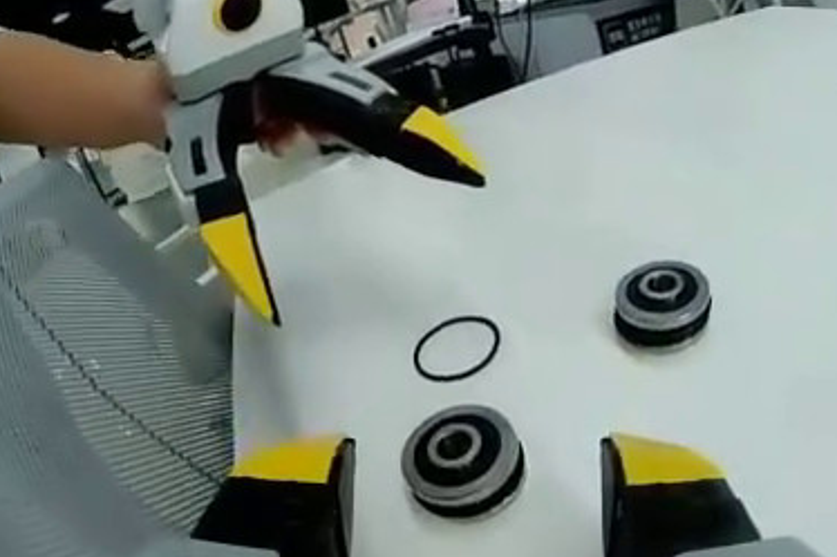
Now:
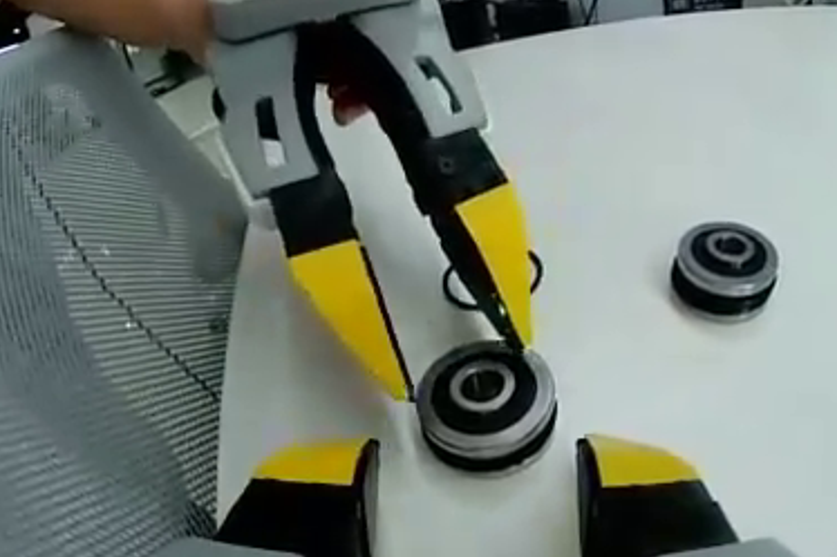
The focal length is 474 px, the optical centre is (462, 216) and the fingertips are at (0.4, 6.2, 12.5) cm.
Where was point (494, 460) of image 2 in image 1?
[472, 506]
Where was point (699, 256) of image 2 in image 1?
[634, 299]
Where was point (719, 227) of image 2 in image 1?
[651, 267]
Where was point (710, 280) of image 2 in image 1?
[648, 319]
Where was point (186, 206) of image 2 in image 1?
[169, 313]
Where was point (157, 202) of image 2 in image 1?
[142, 313]
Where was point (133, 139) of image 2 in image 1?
[110, 258]
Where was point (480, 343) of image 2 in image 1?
[450, 409]
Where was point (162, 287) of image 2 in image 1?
[160, 390]
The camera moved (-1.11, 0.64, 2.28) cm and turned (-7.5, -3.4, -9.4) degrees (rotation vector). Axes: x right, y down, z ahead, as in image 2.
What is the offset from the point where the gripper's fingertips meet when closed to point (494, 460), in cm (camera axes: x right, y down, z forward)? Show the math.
Match in image 1: (472, 506)
Lens distortion: too large to triangulate
Estimated depth ≈ 11.9 cm
Right of the camera ≈ 0.9 cm
Down from the camera ≈ 6.8 cm
From the fingertips = (right, down, depth) - fingertips = (0.9, 6.8, 11.9) - (0.4, 6.2, 12.5) = (0.5, 0.6, -0.6) cm
Would closing now pinch that exact spot? yes
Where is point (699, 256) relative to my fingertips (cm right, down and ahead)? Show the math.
Match in image 1: (634, 299)
Lens distortion: too large to triangulate
Estimated depth ≈ 16.2 cm
Right of the camera ≈ 8.9 cm
Down from the camera ≈ 1.5 cm
From the fingertips = (right, down, depth) - fingertips = (8.9, 1.5, 16.2) - (0.4, 6.2, 12.5) = (8.5, -4.7, 3.7) cm
Would closing now pinch that exact spot? no
